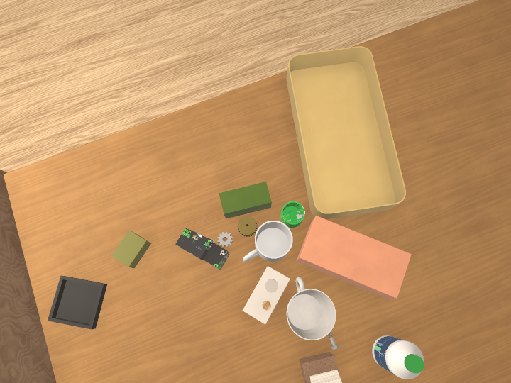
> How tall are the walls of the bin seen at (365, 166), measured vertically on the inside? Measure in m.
0.06
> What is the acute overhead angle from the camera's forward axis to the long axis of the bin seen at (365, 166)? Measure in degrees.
6
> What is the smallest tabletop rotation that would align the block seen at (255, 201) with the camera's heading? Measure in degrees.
78
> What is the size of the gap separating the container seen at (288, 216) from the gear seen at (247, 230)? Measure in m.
0.06
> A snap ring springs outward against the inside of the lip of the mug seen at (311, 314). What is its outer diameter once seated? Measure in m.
0.09
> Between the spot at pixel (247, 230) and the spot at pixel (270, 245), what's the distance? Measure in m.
0.06
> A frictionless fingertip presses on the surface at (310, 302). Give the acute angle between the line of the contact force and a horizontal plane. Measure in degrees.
90
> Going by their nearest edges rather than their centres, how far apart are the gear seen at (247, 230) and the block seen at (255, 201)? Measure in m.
0.01
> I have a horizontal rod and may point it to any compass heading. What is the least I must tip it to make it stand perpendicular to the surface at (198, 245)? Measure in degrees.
40
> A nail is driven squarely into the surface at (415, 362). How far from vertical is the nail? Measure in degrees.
0
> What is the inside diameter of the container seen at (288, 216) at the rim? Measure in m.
0.05
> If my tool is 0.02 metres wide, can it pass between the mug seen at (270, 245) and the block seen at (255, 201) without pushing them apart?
yes
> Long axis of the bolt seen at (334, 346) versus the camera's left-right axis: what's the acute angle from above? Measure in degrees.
69
